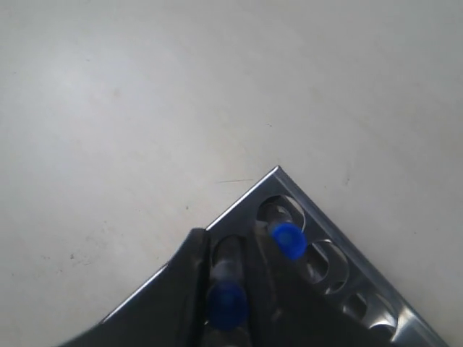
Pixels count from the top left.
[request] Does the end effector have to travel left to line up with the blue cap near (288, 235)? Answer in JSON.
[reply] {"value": false}
